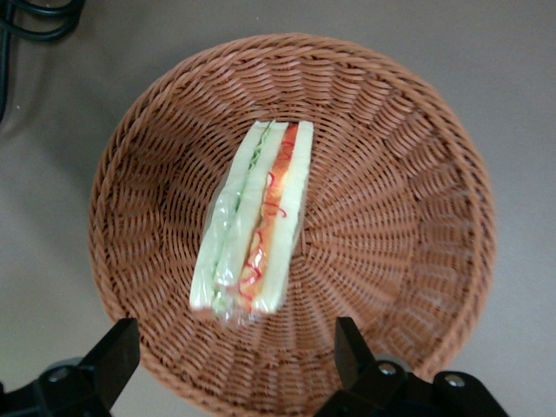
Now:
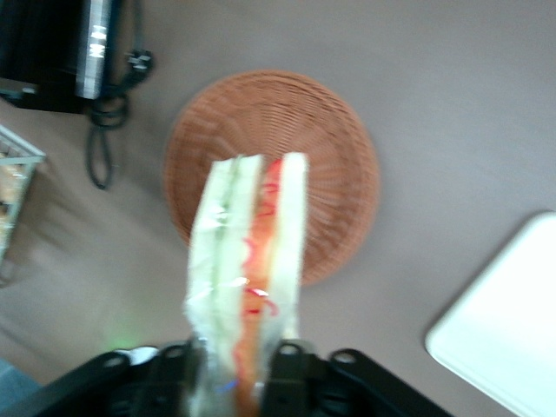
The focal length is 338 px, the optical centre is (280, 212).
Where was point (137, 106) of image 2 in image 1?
[97, 19]
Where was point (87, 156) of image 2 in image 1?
out of view
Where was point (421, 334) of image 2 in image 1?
out of view
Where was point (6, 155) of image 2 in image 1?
out of view
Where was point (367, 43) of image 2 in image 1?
[525, 78]
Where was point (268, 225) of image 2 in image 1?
moved
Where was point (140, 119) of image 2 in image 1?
[94, 44]
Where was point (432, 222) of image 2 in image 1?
[506, 378]
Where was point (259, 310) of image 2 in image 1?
moved
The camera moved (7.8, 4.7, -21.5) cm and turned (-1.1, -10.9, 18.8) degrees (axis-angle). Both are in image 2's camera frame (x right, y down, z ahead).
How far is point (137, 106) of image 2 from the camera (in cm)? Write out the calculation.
Match in image 1: (97, 19)
Lens distortion: small
With the camera's turn undone = (97, 19) rotated by (1.1, 10.9, -18.8) degrees = (124, 83)
Shift in y = 83 - 106 = -23 px
Pixels from centre = 83 - 212 = -129 px
Depth = (focal length * move down - pixels from centre * move ahead) / shift = (338 * 4.7 - (-129) * (-21.5)) / (-23) = (1588.6 - 2773.5) / (-23) = -1184.9 / (-23) = 51.5 cm
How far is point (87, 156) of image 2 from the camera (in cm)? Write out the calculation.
Match in image 1: out of view, so can't triangulate
Depth by eye ≈ 55.8 cm
